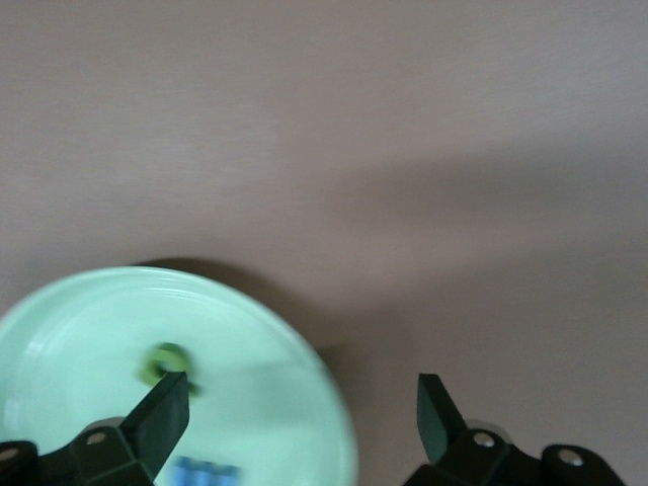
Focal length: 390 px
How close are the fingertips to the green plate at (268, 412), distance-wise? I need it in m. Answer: 0.062
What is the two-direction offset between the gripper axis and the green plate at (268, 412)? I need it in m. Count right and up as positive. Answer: -0.022, -0.033
